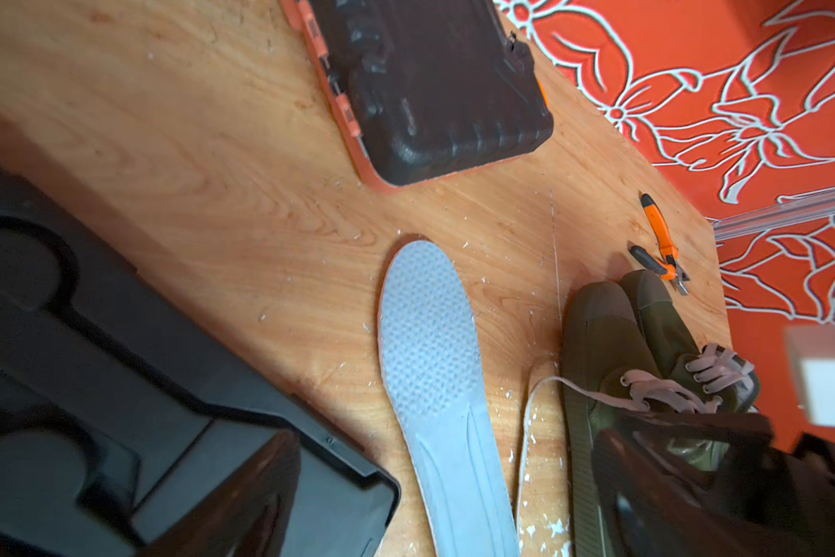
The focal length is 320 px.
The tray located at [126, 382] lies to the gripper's left.
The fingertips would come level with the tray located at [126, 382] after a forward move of 3.2 cm.
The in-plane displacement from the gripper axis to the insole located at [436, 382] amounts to 0.5 cm to the left and 8.5 cm down.
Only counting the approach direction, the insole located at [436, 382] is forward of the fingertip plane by 10.5 cm.
